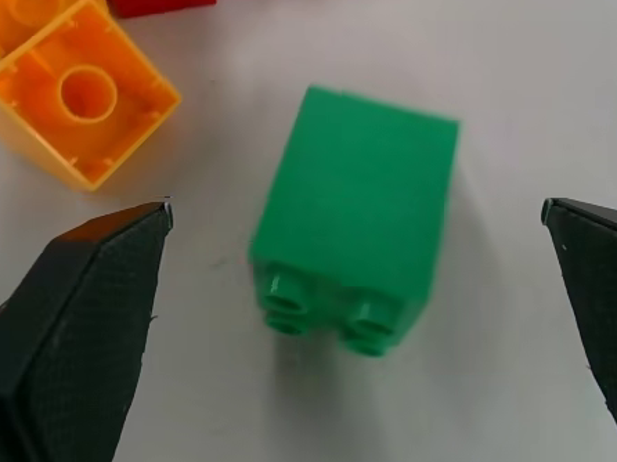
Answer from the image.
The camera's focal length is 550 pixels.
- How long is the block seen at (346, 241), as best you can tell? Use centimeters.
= 4.9
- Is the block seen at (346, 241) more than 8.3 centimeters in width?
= no
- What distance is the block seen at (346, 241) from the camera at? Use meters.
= 0.102
